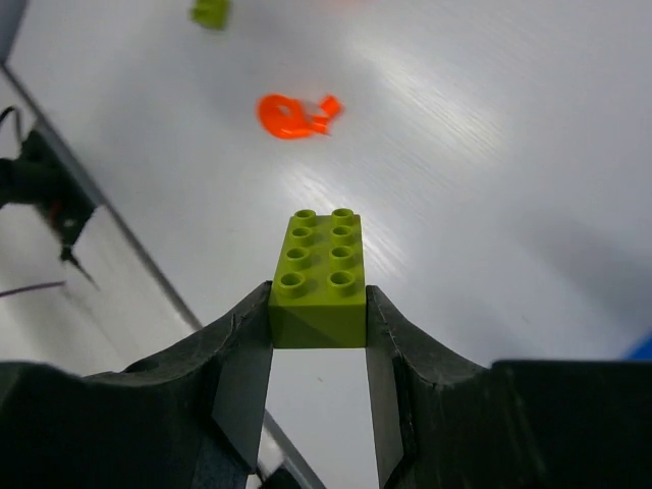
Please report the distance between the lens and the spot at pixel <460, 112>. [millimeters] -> 318 mm
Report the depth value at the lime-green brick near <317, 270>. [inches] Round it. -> 6 in
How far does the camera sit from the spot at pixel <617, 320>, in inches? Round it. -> 11 in
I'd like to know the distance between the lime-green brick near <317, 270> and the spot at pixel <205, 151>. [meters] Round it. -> 0.35 m
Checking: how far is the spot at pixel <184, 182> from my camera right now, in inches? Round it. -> 18 in
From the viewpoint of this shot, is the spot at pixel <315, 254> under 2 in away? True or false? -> false
